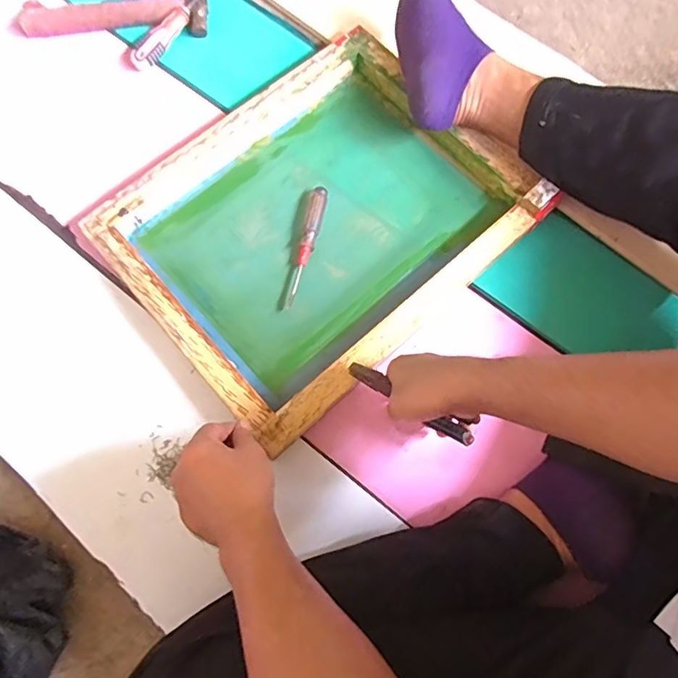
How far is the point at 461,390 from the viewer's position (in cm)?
44.8

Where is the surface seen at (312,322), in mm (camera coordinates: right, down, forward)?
(-32, -20, 641)

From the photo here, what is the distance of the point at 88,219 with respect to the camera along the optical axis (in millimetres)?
639

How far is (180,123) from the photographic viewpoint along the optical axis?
2.405 ft

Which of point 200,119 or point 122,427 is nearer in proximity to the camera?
point 122,427

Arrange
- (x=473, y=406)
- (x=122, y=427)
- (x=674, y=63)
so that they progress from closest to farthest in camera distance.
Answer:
(x=473, y=406) < (x=122, y=427) < (x=674, y=63)

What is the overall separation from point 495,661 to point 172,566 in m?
0.332

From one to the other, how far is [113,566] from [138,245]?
370 mm

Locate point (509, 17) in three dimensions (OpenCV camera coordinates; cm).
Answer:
(24.9, -46.8, 77.8)

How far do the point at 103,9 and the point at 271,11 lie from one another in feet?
0.754

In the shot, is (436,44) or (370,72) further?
(370,72)

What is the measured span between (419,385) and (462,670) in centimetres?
24.8

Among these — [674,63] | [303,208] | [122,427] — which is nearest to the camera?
[122,427]

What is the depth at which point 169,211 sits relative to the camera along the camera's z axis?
67.9 centimetres

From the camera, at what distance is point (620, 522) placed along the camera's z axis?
1.653ft

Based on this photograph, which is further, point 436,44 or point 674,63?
point 674,63

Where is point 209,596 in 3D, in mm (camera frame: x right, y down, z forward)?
(-137, 272, 564)

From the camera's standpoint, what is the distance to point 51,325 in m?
0.652

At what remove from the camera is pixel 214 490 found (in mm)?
451

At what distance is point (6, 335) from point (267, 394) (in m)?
0.328

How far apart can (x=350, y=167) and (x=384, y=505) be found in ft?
1.392

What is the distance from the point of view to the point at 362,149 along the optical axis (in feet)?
2.316

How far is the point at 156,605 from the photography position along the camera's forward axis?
556mm
